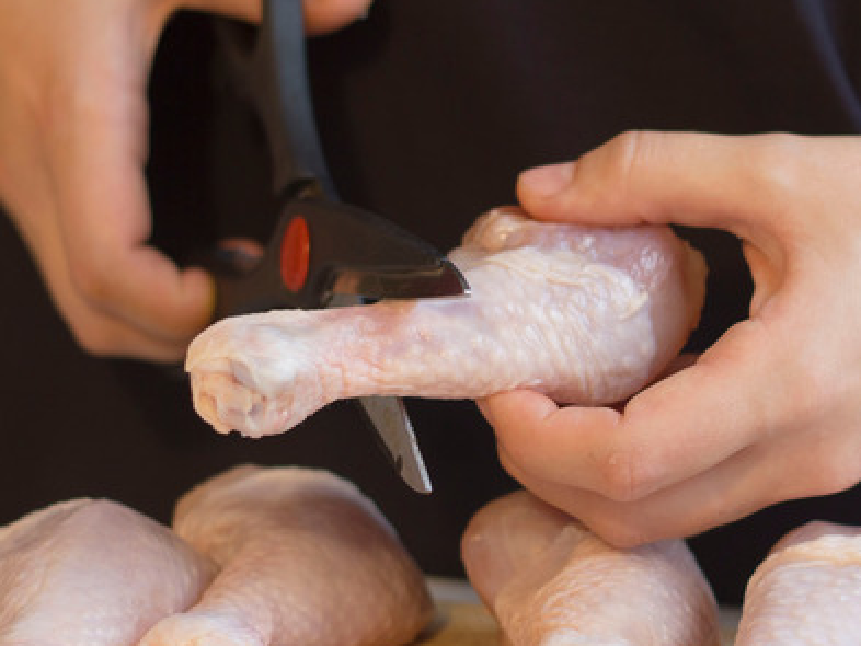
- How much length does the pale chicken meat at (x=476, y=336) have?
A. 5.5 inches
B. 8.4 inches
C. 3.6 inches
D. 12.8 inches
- A. 5.5 inches
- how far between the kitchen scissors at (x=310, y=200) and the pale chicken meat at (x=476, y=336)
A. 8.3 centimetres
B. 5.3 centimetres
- A. 8.3 centimetres
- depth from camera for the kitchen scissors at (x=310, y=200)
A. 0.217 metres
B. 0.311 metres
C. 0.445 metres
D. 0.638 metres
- D. 0.638 metres
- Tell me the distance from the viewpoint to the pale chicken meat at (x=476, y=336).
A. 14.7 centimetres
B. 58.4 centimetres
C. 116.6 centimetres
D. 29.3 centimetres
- B. 58.4 centimetres
